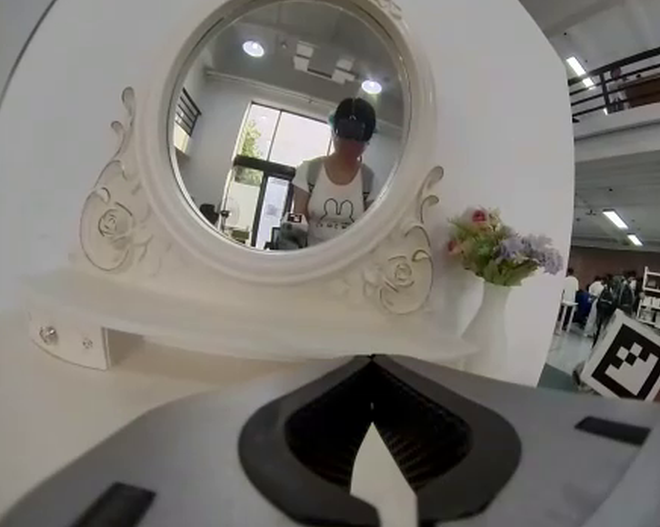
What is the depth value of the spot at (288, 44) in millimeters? 354
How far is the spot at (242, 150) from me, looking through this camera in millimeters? 384
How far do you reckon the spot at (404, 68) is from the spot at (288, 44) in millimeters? 257
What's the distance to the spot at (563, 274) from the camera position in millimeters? 605
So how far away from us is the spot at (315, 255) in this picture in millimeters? 379
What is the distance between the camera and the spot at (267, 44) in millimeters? 346
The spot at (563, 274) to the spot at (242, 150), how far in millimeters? 1106
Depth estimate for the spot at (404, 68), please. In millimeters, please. 371
